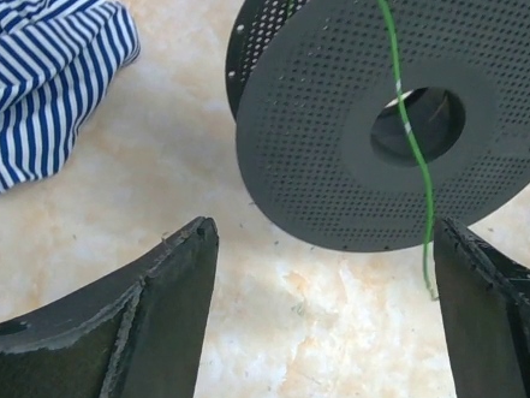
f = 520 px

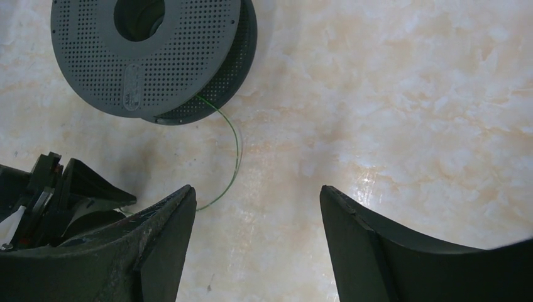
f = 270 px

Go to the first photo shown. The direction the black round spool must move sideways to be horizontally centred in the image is left.
